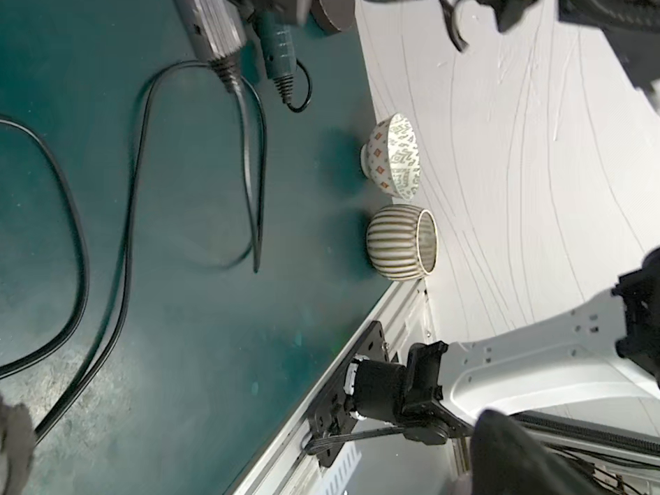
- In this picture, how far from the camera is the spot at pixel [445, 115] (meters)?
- Maybe 0.769 m.
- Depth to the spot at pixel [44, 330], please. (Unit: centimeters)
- The camera is 28.5 cm from the spot at pixel [44, 330].
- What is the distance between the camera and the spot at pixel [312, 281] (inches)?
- It's roughly 22.4 in from the lens.
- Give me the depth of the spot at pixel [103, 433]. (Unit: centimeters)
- It's 32.6 cm away.
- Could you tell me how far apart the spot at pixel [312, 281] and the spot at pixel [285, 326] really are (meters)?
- Somewhere around 0.071 m.
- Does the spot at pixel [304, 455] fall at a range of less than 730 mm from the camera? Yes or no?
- Yes.
